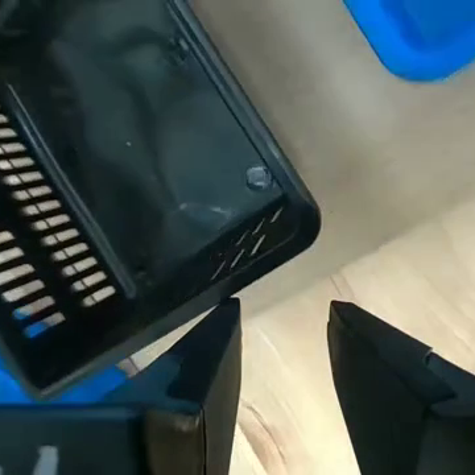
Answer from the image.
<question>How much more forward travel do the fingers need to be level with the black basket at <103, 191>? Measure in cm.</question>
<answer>Approximately 7.8 cm</answer>
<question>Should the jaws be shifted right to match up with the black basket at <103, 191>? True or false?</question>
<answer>False</answer>
